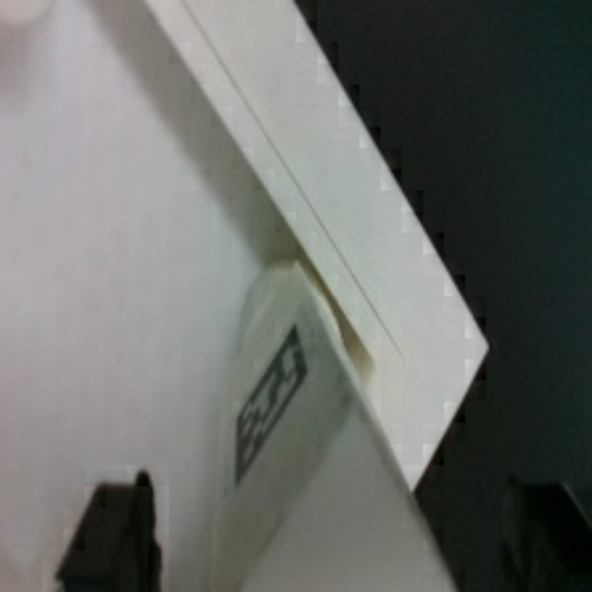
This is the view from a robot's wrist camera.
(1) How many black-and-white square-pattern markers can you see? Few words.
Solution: Just one
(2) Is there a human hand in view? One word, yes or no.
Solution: No
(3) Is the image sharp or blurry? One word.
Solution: Blurry
(4) How far away does the spot seen at x=276, y=397 sit from the point where this was shot, in cm? No need to be exact.
Solution: 9 centimeters.
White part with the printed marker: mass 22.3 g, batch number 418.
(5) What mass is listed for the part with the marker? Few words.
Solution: 22.3 g
